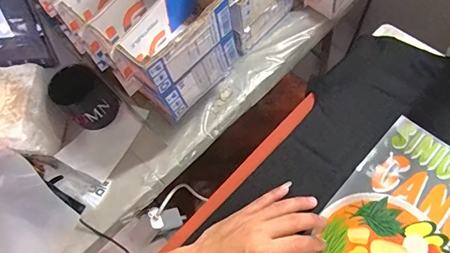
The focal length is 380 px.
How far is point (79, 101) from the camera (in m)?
0.623
